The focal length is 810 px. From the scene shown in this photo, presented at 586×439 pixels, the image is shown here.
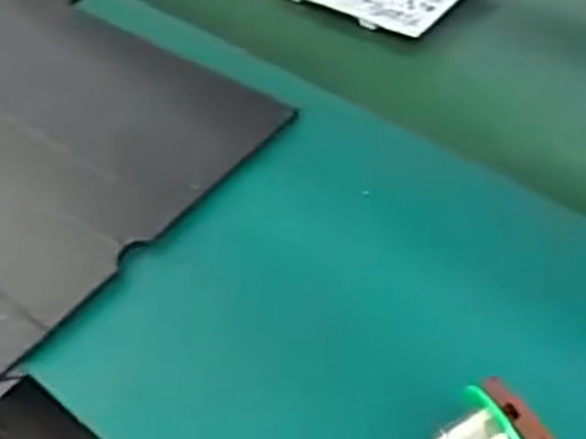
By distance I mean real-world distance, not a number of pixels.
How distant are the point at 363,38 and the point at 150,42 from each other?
8.70 inches

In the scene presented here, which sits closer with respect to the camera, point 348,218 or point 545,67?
point 348,218

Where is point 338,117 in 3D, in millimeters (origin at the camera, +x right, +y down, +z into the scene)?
(44, -91, 752)

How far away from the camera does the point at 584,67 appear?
0.74 meters

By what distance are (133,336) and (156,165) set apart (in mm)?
170

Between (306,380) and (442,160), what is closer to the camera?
(306,380)

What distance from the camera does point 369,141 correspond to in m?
0.72

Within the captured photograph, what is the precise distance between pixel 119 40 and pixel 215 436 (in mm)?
489

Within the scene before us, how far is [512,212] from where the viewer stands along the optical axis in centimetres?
62.0

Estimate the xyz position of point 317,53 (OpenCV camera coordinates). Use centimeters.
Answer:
(2.9, -15.9, 81.4)

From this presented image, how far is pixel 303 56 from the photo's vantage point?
2.668 feet

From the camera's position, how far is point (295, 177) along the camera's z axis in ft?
2.37

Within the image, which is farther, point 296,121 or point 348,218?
point 296,121

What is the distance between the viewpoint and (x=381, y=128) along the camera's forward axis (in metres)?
0.73

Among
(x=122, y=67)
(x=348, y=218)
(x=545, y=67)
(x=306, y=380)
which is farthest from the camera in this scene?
(x=122, y=67)

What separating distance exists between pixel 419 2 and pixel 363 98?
121 mm

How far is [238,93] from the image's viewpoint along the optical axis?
802 millimetres

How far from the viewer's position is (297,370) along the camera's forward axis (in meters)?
0.60

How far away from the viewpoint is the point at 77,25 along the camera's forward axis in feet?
3.12

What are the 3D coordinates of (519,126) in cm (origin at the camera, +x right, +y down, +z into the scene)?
(21.2, -8.8, 74.7)

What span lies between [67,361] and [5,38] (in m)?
0.45

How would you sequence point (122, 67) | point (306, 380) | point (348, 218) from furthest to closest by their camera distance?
point (122, 67)
point (348, 218)
point (306, 380)

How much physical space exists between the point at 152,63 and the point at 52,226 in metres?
0.21
